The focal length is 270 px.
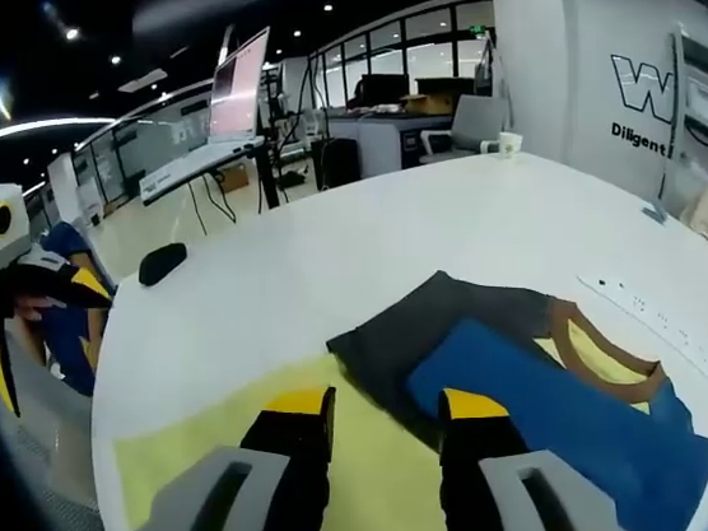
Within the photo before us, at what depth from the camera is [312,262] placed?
24.4 centimetres

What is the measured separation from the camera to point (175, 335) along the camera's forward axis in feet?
0.626

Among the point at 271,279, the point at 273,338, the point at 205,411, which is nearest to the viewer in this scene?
the point at 205,411

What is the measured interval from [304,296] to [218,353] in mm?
83

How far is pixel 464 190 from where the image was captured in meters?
0.329

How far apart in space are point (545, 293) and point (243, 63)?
0.625 m

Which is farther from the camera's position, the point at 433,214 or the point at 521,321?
the point at 433,214

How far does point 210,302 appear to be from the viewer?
21.8 cm

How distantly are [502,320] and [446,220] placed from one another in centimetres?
14.3

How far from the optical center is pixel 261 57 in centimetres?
35.8

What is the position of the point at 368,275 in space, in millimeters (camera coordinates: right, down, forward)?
(12, 8, 222)

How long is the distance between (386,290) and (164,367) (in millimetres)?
193

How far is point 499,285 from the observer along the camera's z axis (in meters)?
0.193

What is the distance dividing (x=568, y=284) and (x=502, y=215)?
11.9 cm

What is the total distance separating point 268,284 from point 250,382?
9.4 centimetres

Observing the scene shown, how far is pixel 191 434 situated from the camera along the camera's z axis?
123 mm

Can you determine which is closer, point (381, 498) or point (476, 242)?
point (381, 498)

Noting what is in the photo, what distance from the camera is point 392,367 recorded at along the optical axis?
147 mm

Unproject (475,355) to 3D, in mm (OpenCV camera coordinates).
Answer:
(72, 55, 144)

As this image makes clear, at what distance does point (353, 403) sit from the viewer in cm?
13.5

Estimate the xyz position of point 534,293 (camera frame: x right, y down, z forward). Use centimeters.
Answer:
(13.8, 2.2, 17.3)

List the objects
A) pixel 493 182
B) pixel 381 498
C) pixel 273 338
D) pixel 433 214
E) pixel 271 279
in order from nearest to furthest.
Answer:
pixel 381 498 < pixel 273 338 < pixel 271 279 < pixel 433 214 < pixel 493 182
